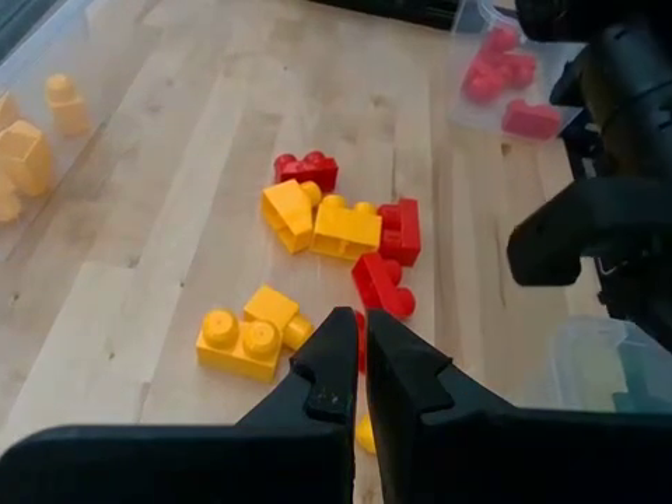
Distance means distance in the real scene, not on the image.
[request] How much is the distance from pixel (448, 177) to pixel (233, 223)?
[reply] Approximately 0.263 m
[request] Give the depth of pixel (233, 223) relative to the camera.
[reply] Approximately 0.453 m
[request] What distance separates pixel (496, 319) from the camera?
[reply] Approximately 0.451 m
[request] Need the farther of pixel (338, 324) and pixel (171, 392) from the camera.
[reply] Pixel (171, 392)
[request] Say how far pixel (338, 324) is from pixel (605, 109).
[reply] Approximately 0.209 m
